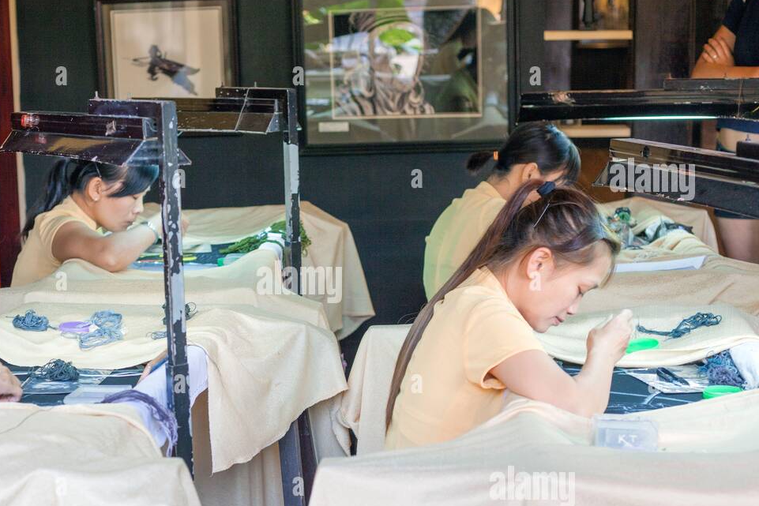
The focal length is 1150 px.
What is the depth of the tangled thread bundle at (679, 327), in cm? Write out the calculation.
Edge pixels: (641, 333), (721, 315)
Physical size ≈ 18.6 cm
Size in the image = √((721 - 641)² + (333 - 315)²) = 82 px
Distance from the camera = focal length × physical size / size in the image = 1150 × 18.6 / 82 = 260.9 cm
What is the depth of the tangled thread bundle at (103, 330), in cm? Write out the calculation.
Edge pixels: (79, 335), (123, 335)
Physical size ≈ 9.7 cm
Size in the image = 123 - 79 = 44 px
Distance from the camera = focal length × physical size / size in the image = 1150 × 9.7 / 44 = 253.5 cm
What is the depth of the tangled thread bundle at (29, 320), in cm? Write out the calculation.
Edge pixels: (12, 320), (49, 322)
Physical size ≈ 8.4 cm
Size in the image = √((49 - 12)² + (322 - 320)²) = 37 px
Distance from the camera = focal length × physical size / size in the image = 1150 × 8.4 / 37 = 261.1 cm
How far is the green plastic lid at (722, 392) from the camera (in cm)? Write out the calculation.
Edge pixels: (702, 396), (742, 387)
Physical size ≈ 7.7 cm
Size in the image = √((742 - 702)² + (396 - 387)²) = 41 px
Distance from the camera = focal length × physical size / size in the image = 1150 × 7.7 / 41 = 216.0 cm
